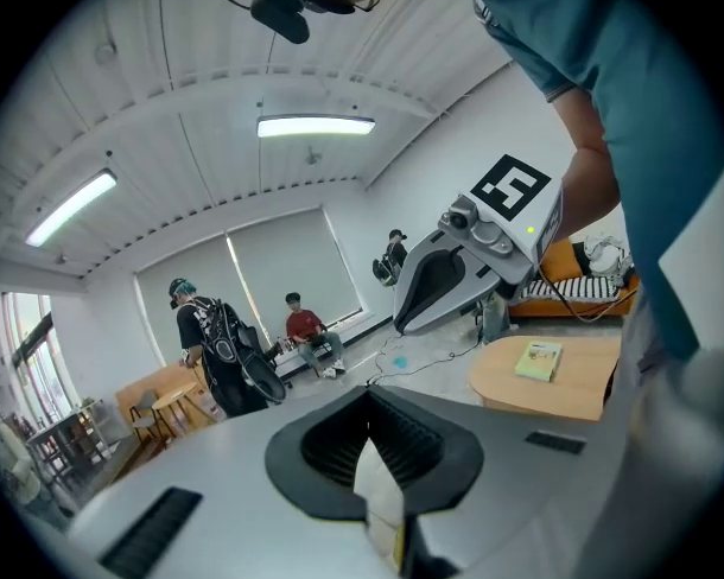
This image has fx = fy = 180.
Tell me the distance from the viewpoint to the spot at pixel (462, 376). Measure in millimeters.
Maybe 1249 mm.
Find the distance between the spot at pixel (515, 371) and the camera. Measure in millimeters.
Looks like 583 mm.
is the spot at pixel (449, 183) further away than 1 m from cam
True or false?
True.
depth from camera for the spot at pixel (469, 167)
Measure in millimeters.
Around 1763 mm.
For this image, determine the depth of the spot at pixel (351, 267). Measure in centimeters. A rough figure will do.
Roughly 309 cm from the viewpoint.
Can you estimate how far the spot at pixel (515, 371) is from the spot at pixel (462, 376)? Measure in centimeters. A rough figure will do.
Around 77 cm.
